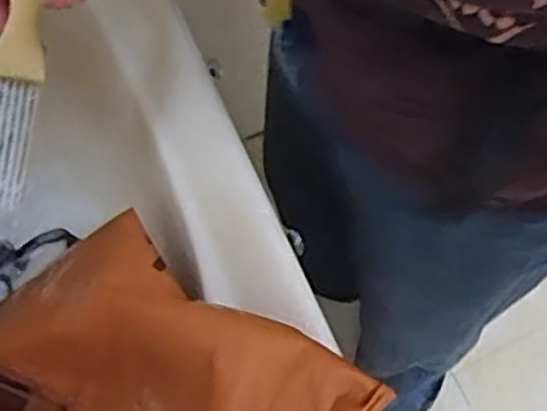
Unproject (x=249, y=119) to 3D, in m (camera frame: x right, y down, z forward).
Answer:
(-0.020, -0.075, 0.630)

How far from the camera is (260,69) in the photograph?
0.622 meters

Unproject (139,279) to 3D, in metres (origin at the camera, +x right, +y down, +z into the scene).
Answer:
(-0.098, 0.053, 0.560)

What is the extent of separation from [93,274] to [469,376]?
936 millimetres

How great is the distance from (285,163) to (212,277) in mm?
118

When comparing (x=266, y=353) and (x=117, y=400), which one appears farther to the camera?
(x=117, y=400)

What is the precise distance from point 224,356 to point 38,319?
0.169 meters

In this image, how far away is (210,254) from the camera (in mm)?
621

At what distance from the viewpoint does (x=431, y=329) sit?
64.5cm

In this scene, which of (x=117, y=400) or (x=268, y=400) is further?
(x=117, y=400)

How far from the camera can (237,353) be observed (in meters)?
0.486

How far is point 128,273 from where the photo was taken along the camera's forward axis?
22.25 inches

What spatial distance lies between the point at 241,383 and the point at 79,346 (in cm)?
14.4

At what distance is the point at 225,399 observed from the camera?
476mm

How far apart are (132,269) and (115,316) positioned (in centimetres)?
3.8

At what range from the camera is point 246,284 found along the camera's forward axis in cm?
62.0

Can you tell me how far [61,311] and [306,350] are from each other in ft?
0.664

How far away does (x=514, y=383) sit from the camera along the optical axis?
4.340 feet

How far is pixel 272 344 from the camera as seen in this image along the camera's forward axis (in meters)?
0.481

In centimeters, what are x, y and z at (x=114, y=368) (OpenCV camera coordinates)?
(-10.9, 11.3, 53.9)
